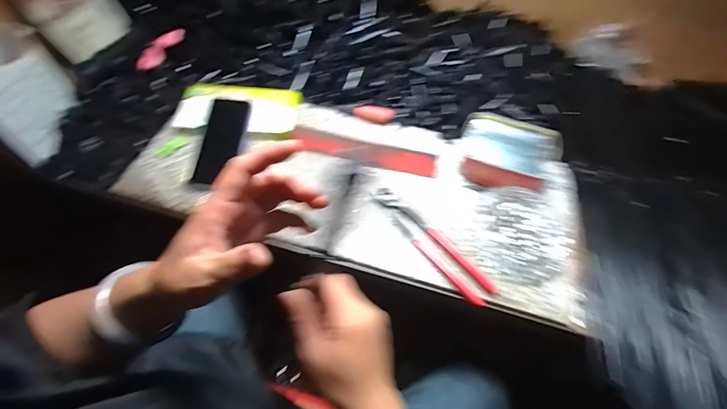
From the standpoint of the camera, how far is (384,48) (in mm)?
609

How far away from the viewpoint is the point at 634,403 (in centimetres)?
36.4

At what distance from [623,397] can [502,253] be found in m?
0.194

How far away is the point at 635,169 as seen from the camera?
537 millimetres

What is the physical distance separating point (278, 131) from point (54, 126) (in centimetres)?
34.4

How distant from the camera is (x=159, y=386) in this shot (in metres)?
0.290

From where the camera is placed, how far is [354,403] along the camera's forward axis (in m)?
0.272

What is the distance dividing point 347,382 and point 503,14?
747mm

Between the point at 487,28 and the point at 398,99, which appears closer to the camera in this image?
the point at 398,99

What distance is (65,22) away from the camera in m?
0.531

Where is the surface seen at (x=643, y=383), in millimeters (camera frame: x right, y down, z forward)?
(307, 196, 374)

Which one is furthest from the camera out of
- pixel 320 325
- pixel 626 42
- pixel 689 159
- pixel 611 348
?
pixel 626 42

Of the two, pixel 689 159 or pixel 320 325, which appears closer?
pixel 320 325

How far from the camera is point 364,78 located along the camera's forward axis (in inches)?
24.06

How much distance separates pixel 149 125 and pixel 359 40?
386 millimetres

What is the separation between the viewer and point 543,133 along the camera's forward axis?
1.703 feet

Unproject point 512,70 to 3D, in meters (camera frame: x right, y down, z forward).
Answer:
(0.267, -0.240, 0.613)

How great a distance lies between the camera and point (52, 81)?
51.4cm

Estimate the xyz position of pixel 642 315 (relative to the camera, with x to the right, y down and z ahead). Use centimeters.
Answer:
(34.3, 13.6, 42.1)

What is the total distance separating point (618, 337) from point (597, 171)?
0.810ft

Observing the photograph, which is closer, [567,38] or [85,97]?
[85,97]

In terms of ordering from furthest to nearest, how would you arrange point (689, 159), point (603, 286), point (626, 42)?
point (626, 42) → point (689, 159) → point (603, 286)

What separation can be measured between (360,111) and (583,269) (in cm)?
40.3
